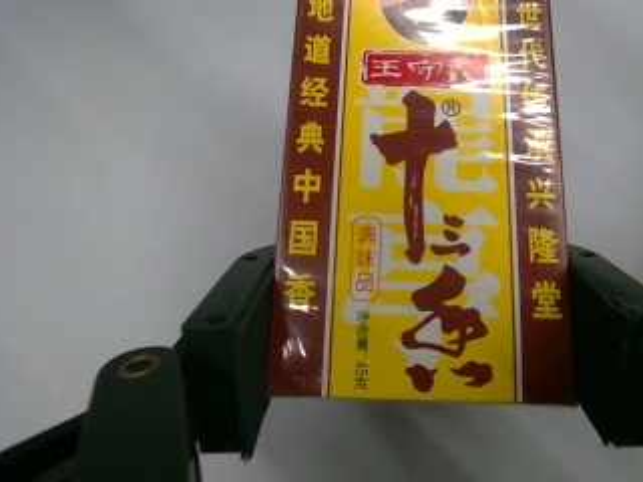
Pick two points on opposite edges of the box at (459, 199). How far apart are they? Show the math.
True size ≈ 5.1 cm
Endpoints: (283, 195), (562, 202)
Size in pixels = √((562 − 283)² + (202 − 195)²) = 279 px
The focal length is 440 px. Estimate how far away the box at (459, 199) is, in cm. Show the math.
Distance = focal length × true size ÷ size in pixels = 440 × 5.1 ÷ 279 = 8.0 cm
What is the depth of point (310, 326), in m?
0.07
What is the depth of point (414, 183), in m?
0.08
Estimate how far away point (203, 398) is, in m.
0.06
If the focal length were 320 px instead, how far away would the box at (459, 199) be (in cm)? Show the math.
Distance = focal length × true size ÷ size in pixels = 320 × 5.1 ÷ 279 = 5.8 cm
